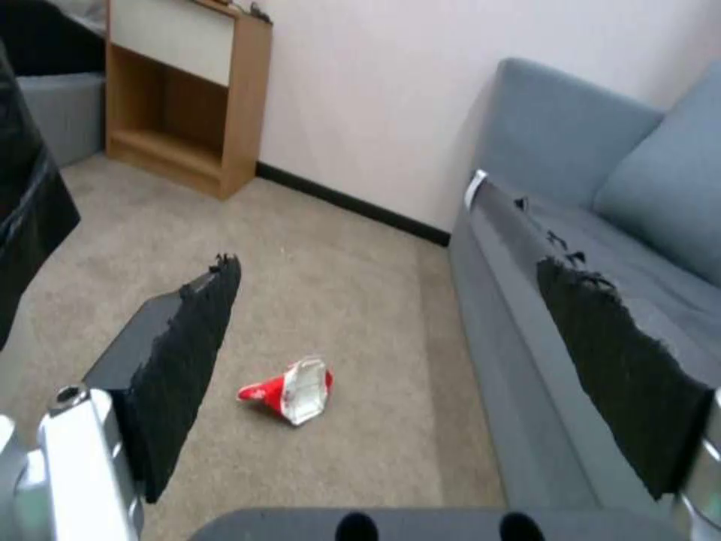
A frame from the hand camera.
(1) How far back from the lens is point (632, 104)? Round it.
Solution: Looks like 118 cm.
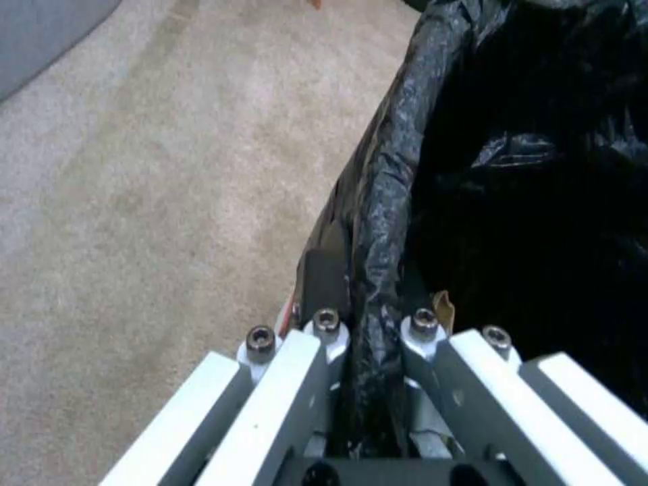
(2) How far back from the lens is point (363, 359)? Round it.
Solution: Looks like 9 cm.
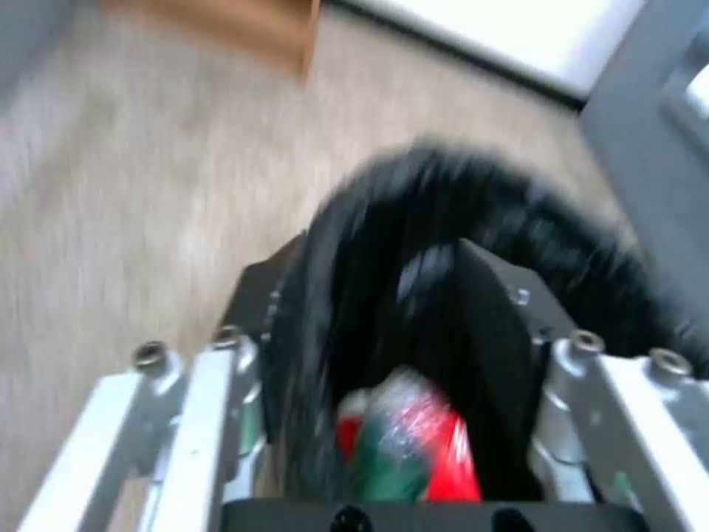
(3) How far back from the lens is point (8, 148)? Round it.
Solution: Looks like 46 cm.
